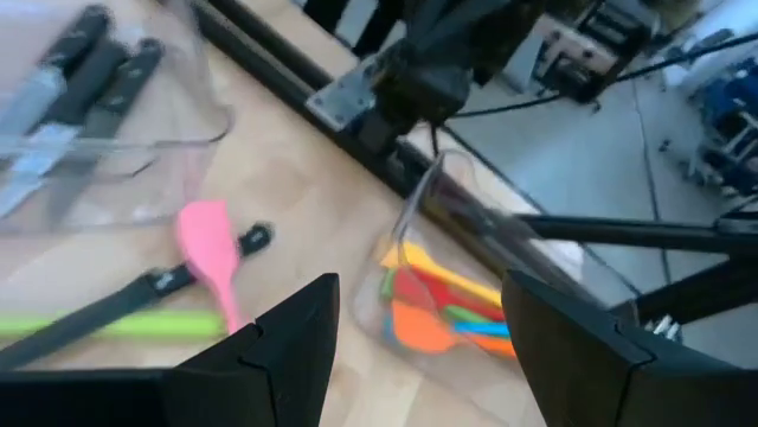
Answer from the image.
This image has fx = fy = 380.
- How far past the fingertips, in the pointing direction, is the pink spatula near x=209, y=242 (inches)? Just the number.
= 6.4
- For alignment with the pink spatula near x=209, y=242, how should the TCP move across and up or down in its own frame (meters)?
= 0.139 to the left; 0.059 down
